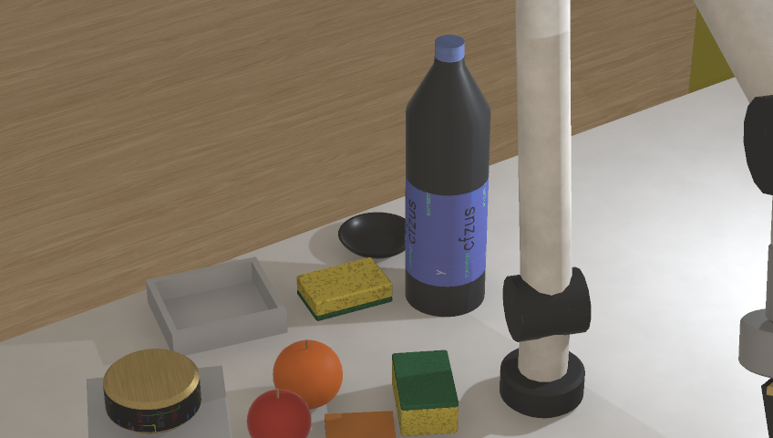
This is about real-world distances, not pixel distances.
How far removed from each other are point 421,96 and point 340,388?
0.31m

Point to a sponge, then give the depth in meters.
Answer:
(344, 288), 1.952 meters

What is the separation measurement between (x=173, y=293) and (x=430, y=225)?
300mm

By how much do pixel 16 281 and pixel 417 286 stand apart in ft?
5.64

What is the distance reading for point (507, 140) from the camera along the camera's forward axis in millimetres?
3942

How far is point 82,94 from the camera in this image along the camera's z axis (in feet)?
13.51

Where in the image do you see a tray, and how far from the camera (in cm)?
(216, 307), 196.1 cm

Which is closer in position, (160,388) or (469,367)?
(160,388)

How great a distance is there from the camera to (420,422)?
1.77 m

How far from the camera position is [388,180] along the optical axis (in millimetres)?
3803

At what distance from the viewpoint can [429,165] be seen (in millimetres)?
1852

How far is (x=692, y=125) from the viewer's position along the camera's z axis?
2.30 metres

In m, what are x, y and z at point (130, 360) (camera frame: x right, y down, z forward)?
(-0.228, 0.126, 1.608)

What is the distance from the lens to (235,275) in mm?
1990

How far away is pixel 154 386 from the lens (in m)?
1.58

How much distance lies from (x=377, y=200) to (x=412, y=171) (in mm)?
1864

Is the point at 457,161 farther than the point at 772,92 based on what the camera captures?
Yes

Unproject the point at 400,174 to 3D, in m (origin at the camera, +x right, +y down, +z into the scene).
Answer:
(0.030, -0.094, 3.821)
